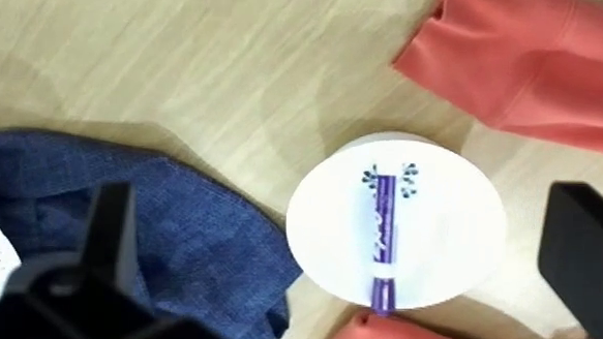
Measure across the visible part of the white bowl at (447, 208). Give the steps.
True size ≈ 15.0 cm
Opposite edges: (287, 206), (505, 234)
Size in pixels = sqrt((505 - 287)^2 + (234 - 206)^2) = 220 px
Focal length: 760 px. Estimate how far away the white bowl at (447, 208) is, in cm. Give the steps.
Depth = focal length * true size / size in pixels = 760 * 15.0 / 220 = 51.8 cm
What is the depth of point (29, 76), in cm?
58.8
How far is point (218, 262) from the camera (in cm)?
62.5
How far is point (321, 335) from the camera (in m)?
0.673
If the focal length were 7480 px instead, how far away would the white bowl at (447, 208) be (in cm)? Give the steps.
Depth = focal length * true size / size in pixels = 7480 * 15.0 / 220 = 510.0 cm
